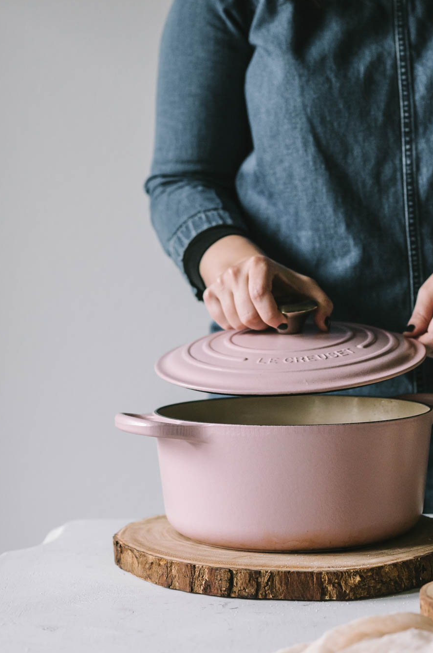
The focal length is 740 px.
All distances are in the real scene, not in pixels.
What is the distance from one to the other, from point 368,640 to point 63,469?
1.16m

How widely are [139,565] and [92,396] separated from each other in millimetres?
859

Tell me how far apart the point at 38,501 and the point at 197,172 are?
84cm

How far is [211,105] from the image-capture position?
3.64ft

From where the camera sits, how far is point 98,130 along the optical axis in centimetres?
153

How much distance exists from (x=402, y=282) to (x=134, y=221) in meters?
0.66

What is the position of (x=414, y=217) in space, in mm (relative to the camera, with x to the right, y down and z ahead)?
(286, -158, 1058)

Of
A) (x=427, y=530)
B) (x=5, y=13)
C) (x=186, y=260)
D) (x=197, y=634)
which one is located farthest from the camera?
(x=5, y=13)

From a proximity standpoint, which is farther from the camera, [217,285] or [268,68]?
[268,68]

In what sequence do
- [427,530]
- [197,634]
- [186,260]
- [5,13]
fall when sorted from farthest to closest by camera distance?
1. [5,13]
2. [186,260]
3. [427,530]
4. [197,634]

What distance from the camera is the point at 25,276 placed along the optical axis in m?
1.55

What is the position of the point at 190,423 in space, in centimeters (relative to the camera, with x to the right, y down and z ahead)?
(-2, 9, 68)

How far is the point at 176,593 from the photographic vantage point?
679 mm

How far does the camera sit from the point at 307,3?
108cm

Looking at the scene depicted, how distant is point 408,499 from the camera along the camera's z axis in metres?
0.73

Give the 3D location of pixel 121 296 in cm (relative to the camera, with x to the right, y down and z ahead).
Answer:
(-20, -6, 154)

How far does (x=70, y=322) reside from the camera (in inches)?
61.0

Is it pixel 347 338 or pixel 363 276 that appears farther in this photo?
pixel 363 276

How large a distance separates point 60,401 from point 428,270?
2.74 ft

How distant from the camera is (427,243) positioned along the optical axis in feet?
3.48

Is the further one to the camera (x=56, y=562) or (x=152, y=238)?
(x=152, y=238)

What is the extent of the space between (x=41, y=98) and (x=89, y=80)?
11 cm

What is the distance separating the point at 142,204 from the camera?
1535 mm
